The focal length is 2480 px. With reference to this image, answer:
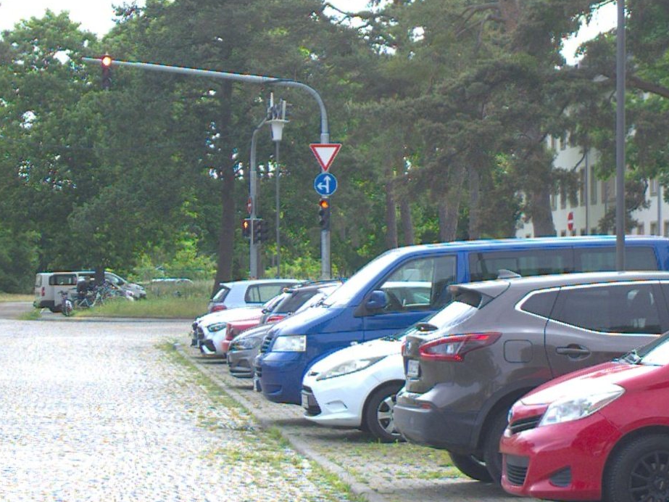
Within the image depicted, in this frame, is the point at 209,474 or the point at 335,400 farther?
the point at 335,400

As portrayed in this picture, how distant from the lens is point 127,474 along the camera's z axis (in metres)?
19.0

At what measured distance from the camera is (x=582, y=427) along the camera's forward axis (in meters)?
15.2

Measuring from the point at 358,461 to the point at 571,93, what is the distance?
96.7 feet

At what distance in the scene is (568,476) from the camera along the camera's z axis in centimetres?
1514

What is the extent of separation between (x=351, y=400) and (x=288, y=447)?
111 centimetres

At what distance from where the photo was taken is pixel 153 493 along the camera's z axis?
1722cm

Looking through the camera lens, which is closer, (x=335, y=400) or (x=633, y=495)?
(x=633, y=495)

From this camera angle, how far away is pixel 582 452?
15.1m

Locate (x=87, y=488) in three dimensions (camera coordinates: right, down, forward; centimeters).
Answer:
(-176, 168, 1760)

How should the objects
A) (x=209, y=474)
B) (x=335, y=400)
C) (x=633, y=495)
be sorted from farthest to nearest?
1. (x=335, y=400)
2. (x=209, y=474)
3. (x=633, y=495)

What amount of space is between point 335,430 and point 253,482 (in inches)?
276

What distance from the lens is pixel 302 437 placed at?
2473cm

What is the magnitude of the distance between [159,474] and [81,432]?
203 inches

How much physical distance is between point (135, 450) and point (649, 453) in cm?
814

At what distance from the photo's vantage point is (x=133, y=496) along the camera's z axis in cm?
1686

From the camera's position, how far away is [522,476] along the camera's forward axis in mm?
16057

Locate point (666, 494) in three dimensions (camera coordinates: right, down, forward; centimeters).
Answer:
(199, 145, 1502)

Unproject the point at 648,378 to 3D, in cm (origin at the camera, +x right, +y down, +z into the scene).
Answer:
(191, 77, 1523)

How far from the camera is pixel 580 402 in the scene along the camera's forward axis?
15284 mm

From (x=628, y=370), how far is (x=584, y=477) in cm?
110

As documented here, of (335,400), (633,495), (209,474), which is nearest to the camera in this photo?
(633,495)
